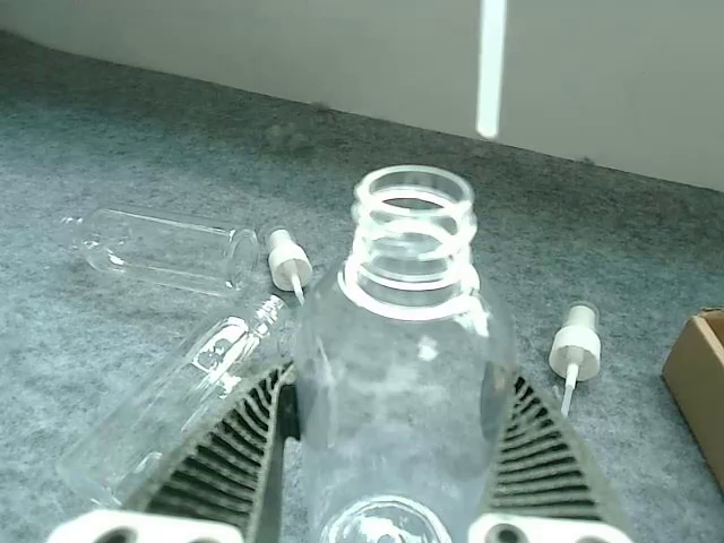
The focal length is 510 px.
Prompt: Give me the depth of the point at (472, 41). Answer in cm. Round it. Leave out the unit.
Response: 41

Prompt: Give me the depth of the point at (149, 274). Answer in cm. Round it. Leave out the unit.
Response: 30

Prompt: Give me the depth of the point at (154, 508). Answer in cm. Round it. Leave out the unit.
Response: 8

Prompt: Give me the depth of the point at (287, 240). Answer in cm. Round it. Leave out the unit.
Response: 31

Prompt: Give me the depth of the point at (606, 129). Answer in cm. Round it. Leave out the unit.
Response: 41

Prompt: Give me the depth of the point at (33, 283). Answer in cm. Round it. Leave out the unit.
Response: 29

